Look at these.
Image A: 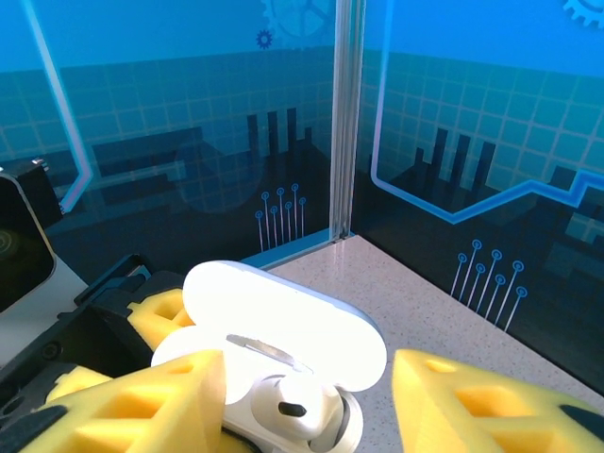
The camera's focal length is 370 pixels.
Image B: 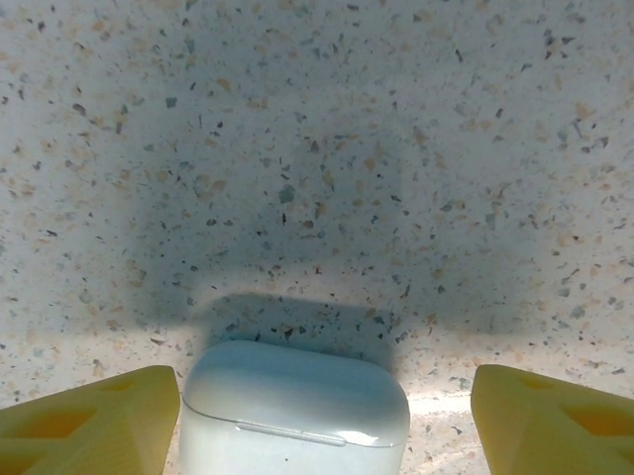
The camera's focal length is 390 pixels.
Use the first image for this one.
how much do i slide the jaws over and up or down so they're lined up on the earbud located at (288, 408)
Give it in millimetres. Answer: left 5 millimeters, down 14 millimeters
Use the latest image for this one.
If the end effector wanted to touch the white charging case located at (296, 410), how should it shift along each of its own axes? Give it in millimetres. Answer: left 7 millimeters, down 6 millimeters, back 3 millimeters
